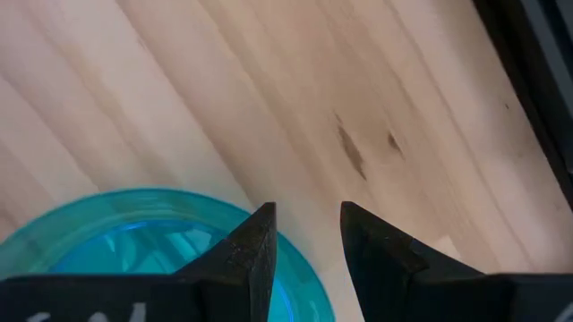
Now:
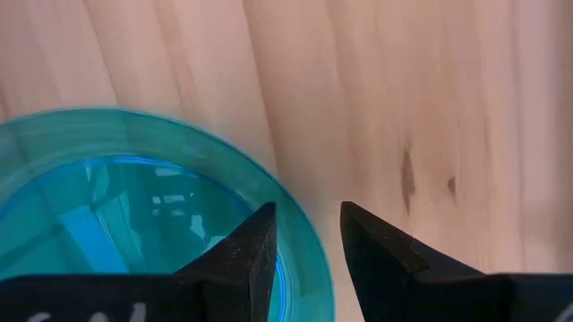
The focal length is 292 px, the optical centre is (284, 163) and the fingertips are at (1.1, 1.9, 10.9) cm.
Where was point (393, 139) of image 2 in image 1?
[324, 121]
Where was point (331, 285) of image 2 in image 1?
[315, 272]
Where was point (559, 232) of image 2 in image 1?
[504, 138]
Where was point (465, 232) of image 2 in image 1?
[423, 181]
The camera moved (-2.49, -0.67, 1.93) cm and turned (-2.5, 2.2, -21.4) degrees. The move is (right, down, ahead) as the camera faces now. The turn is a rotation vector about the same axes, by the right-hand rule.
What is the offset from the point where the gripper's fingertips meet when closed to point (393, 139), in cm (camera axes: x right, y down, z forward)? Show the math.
Match in image 1: (324, 121)
Lens distortion: small
Corrected for the turn = (324, 121) rotated by (2.5, -2.2, 21.4) degrees = (328, 124)
Parallax in x = 328 − 393 = -65 px
Pixels from centre = 328 − 284 = 44 px
Depth = (focal length × move right − pixels from centre × move ahead) ÷ parallax = (292 × (-2.49) − 44 × 1.93) ÷ (-65) = (-727.08 − 84.92) ÷ (-65) = -812 ÷ (-65) = 12.5 cm
Right of the camera = (x − centre x) × depth ÷ focal length = (393 − 284) × 12.5 ÷ 292 = 4.7 cm
Down from the camera = (y − centre y) × depth ÷ focal length = (139 − 163) × 12.5 ÷ 292 = -1.0 cm
From the fingertips = (right, down, depth) − fingertips = (4.7, -1.0, 12.5) − (1.1, 1.9, 10.9) = (3.6, -2.9, 1.6) cm
Between the fingers? no
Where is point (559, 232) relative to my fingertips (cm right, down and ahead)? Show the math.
Match in image 1: (504, 138)
Lens distortion: small
Corrected for the turn = (504, 138) rotated by (2.5, -2.2, 21.4) degrees = (483, 204)
Parallax in x = 483 − 559 = -76 px
Pixels from centre = 483 − 284 = 199 px
Depth = (focal length × move right − pixels from centre × move ahead) ÷ parallax = (292 × (-2.49) − 199 × 1.93) ÷ (-76) = (-727.08 − 384.07) ÷ (-76) = -1111.15 ÷ (-76) = 14.6 cm
Right of the camera ≈ 13.9 cm
Down from the camera ≈ 3.5 cm
From the fingertips = (right, down, depth) − fingertips = (13.9, 3.5, 14.6) − (1.1, 1.9, 10.9) = (12.8, 1.6, 3.7) cm
Between the fingers? no
